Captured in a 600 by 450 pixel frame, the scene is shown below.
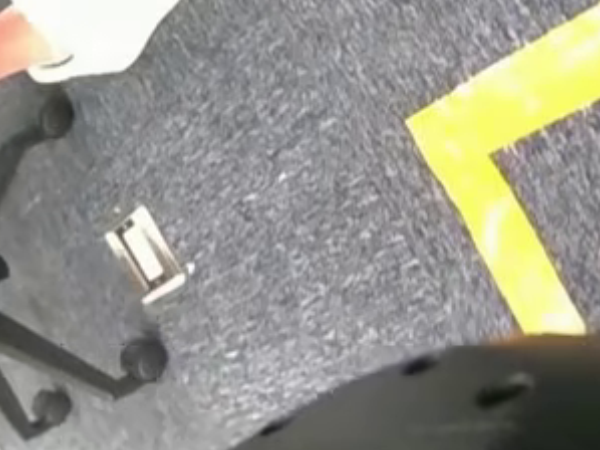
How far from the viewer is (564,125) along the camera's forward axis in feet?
1.689

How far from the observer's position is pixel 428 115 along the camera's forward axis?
1.829ft

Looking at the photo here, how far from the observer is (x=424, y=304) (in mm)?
609

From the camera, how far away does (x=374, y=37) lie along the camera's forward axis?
55.9cm

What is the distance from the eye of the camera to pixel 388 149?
582mm

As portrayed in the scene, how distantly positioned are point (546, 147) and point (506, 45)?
6.6cm

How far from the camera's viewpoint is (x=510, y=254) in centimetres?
56.2

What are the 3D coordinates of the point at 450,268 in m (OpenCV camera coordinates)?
(0.101, 0.029, 0.588)

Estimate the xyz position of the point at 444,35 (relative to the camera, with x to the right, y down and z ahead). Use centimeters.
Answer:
(8.9, -11.8, 53.5)

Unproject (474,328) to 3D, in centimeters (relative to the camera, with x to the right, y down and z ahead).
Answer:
(11.8, 6.9, 59.3)

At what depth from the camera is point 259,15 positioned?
0.597 meters

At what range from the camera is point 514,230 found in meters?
0.555

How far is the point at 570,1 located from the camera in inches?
19.31
